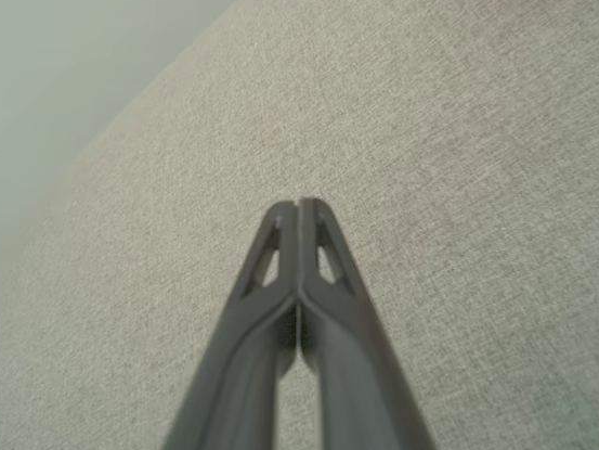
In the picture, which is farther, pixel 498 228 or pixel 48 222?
pixel 48 222

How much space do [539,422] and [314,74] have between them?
0.630 ft

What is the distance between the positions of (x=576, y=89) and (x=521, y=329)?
3.24 inches

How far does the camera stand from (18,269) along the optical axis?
0.464 meters

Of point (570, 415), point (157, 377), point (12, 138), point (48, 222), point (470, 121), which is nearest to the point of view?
point (570, 415)

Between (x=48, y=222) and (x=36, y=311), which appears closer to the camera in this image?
(x=36, y=311)

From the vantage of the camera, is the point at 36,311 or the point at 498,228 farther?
the point at 36,311

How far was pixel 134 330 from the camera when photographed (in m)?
0.290

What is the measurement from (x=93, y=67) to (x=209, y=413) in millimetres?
828

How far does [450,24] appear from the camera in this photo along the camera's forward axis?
0.229 m

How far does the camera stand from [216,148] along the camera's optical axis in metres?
0.314

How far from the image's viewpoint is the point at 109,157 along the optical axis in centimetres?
44.2

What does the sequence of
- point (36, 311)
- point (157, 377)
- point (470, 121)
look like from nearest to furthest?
point (470, 121), point (157, 377), point (36, 311)

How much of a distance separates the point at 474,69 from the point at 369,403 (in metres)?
0.175

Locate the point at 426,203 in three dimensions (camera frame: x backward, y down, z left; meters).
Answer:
(-0.200, -0.008, -0.047)

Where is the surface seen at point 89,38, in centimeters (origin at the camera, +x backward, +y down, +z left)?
(-75.3, -27.4, 31.0)

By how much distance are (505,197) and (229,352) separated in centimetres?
13.6

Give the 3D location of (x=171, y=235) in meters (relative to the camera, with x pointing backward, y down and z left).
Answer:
(-0.305, 0.006, 0.073)

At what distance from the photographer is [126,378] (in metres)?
0.278

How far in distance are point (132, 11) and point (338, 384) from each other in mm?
777

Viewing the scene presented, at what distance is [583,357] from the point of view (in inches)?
6.03

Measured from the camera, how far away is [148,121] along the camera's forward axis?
41.8cm

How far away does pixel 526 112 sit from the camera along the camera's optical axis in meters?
0.188
